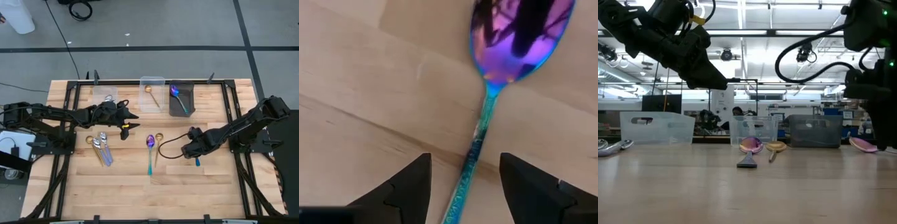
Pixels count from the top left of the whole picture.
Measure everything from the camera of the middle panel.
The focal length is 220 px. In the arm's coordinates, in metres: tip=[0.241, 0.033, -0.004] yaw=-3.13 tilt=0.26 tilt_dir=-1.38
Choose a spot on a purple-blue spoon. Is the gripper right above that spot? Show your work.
Purple-blue spoon: pixel (504, 61)
Going straight down, the gripper lands at: (469, 156)
Offset right in the picture ≈ 0.016 m
Offset up in the picture ≈ 0.047 m
Picture right, in the arm's axes = (cos(yaw), sin(yaw)) = (cos(-3.13), sin(-3.13)) = (-1.000, -0.012)
Picture up, in the arm's axes = (-sin(yaw), cos(yaw)) = (0.012, -1.000)
Move = offset right * picture right + offset up * picture up = 0.016 * (-1.000, -0.012) + 0.047 * (0.012, -1.000) = (-0.015, -0.047) m
Goal = tip + move = (0.241, 0.033) + (-0.015, -0.047) = (0.226, -0.014) m
Distance to move = sqrt((-0.015)^2 + (-0.047)^2) = 0.049 m
Lined up (within 0.02 m)? 0.049 >= 0.02, so no
